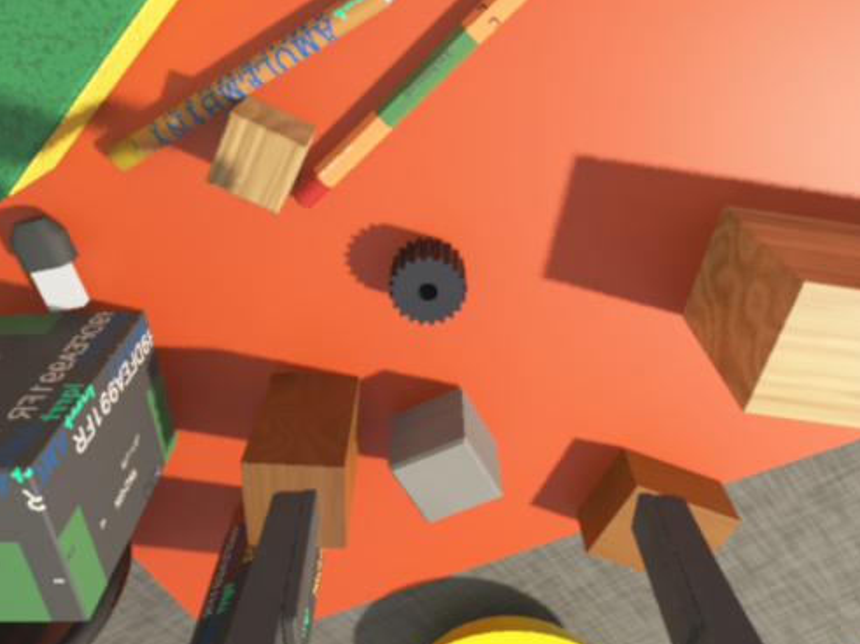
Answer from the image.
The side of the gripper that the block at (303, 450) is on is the left.
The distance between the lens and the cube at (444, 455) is 24.8cm.
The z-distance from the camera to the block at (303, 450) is 23.4cm.
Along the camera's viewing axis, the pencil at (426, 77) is 21.1cm out.
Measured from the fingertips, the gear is 10.8cm away.
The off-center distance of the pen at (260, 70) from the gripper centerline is 6.0cm to the left.
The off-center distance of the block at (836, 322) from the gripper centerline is 10.6cm to the right.
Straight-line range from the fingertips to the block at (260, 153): 12.4cm.
